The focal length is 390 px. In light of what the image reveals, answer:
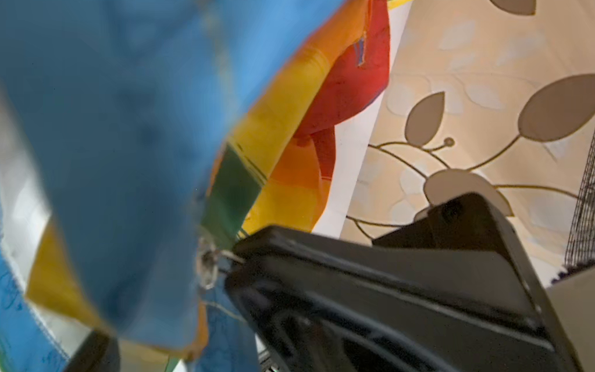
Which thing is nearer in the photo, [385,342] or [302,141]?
[385,342]

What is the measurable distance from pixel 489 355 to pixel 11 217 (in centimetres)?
15.0

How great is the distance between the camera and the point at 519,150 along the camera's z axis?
77.2 cm

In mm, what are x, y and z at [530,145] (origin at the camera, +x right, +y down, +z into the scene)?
(384, -74, 768)

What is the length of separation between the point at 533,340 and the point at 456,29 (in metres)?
0.80

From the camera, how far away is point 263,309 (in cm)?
10.5

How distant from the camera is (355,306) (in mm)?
105

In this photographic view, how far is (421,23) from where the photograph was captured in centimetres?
83.4

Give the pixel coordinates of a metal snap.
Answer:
(205, 261)

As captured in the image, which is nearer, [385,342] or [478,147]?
[385,342]

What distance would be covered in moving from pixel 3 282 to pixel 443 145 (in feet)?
2.55

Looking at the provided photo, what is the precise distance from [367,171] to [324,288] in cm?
74.4

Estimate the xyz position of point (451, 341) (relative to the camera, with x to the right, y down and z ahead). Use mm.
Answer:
(36, 35, 114)

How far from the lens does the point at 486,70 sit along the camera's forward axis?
31.37 inches

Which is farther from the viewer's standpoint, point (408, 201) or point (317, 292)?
point (408, 201)

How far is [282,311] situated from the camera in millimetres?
104

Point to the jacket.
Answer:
(112, 20)

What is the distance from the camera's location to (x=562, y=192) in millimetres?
750

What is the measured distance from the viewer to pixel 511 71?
786 millimetres
